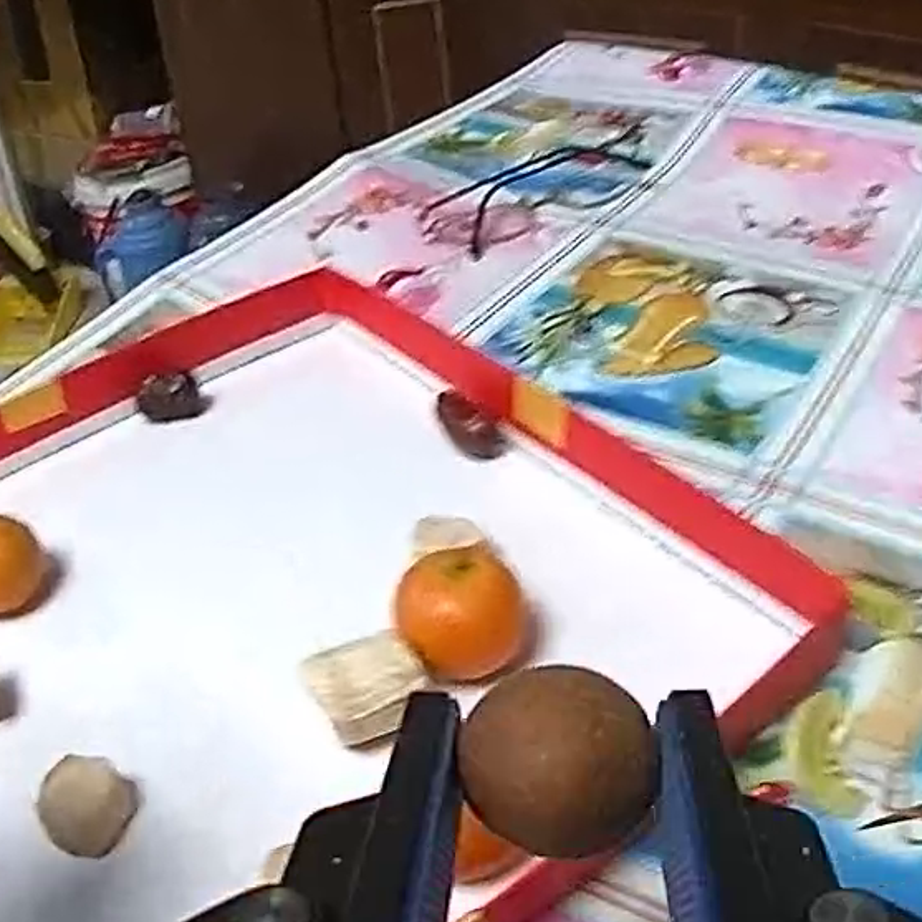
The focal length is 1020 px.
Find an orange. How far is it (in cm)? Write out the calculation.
Position in the image: (464, 614)
Endpoints: (407, 643), (516, 583)
Size in the image = √((516 − 407)² + (643 − 583)²) = 124 px
True size ≈ 3.1 cm
Distance from the camera = focal length × true size / size in the image = 1020 × 3.1 / 124 = 25.5 cm
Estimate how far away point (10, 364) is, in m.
1.891
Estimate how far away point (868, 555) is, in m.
0.295
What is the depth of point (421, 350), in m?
0.370
